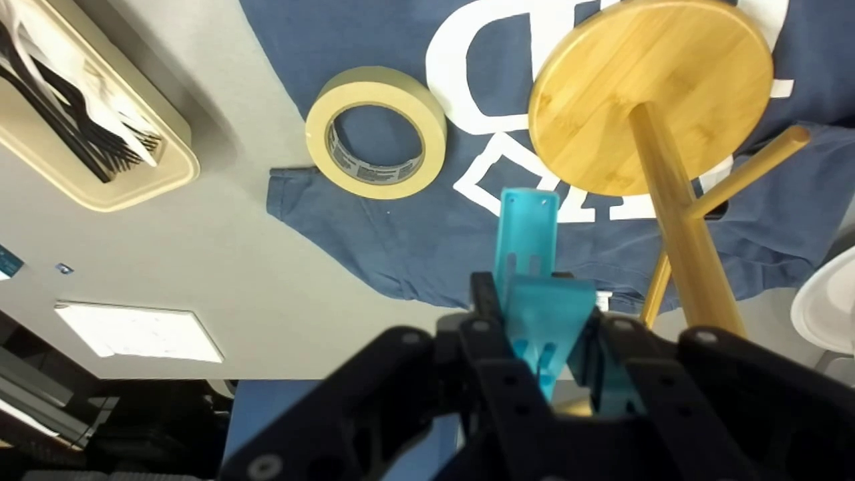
Side to side, the width of the tape roll is about 11.1 cm.
Looking through the camera, the tape roll is about 35.9 cm away.
